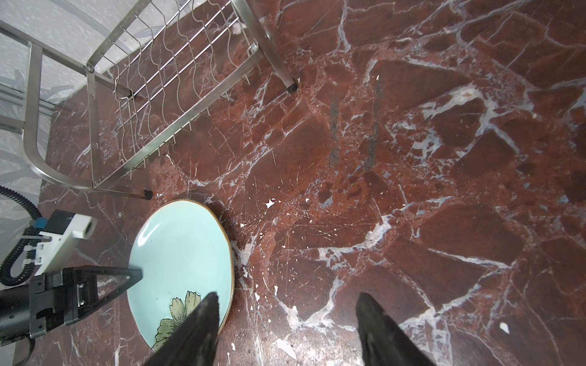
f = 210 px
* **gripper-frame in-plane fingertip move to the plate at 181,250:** Left 15.9 centimetres, down 14.3 centimetres
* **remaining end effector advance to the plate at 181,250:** 18.4 centimetres
